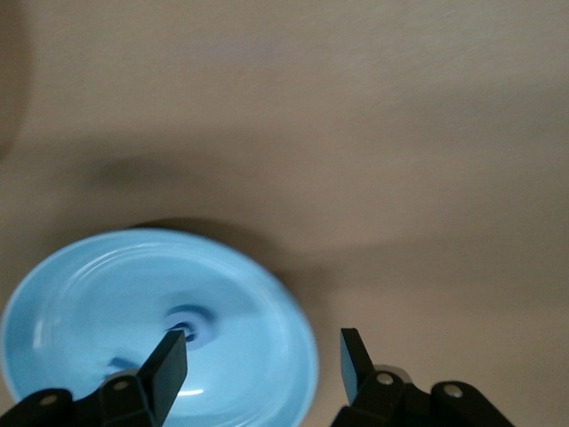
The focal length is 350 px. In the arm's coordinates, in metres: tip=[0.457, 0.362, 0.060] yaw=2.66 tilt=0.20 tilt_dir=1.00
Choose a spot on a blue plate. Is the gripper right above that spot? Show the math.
Blue plate: pixel (90, 313)
Going straight down, the gripper lands at: (269, 282)
Error right in the picture ≈ -0.118 m
Error up in the picture ≈ -0.022 m
Picture right, in the arm's axes = (cos(yaw), sin(yaw)) = (cos(2.66), sin(2.66)) = (-0.886, 0.463)
Picture up, in the arm's axes = (-sin(yaw), cos(yaw)) = (-0.463, -0.886)
Move = error right * picture right + error up * picture up = -0.118 * (-0.886, 0.463) + (-0.022) * (-0.463, -0.886) = (0.115, -0.035) m
New position = tip + move = (0.457, 0.362) + (0.115, -0.035) = (0.572, 0.327) m
Distance to move = sqrt(0.115^2 + (-0.035)^2) = 0.120 m
Lined up (within 0.02 m)? 0.120 >= 0.02, so no
